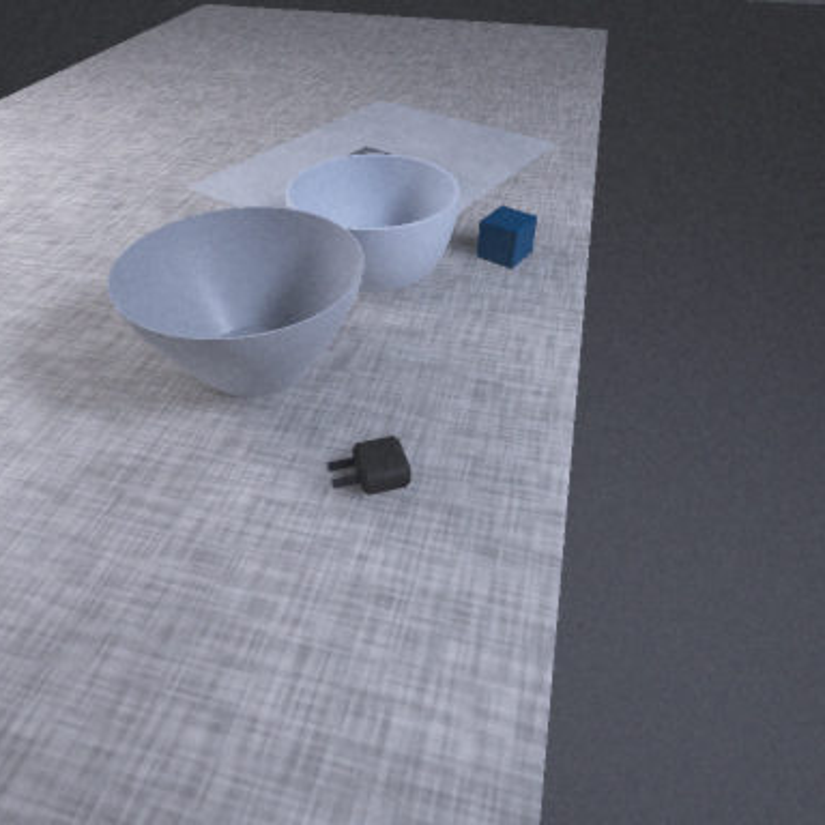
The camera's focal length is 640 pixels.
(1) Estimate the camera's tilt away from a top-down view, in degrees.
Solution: 46°
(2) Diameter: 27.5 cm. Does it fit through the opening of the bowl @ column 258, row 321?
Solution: No
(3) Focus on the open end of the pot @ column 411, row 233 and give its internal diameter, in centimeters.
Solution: 12.5 cm
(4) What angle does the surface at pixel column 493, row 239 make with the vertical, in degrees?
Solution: 0°
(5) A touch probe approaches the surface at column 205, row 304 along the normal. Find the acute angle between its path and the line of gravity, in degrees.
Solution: 58°
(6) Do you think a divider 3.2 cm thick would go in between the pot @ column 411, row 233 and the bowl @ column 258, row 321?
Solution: No
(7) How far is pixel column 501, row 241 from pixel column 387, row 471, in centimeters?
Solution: 25.1 cm
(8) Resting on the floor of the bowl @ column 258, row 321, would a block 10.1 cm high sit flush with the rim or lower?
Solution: No
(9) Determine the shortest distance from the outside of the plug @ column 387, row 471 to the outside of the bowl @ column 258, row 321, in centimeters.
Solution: 5.9 cm
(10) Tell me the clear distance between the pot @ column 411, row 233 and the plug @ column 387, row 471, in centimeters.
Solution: 15.4 cm
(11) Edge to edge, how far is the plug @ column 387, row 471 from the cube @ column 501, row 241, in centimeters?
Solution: 22.0 cm
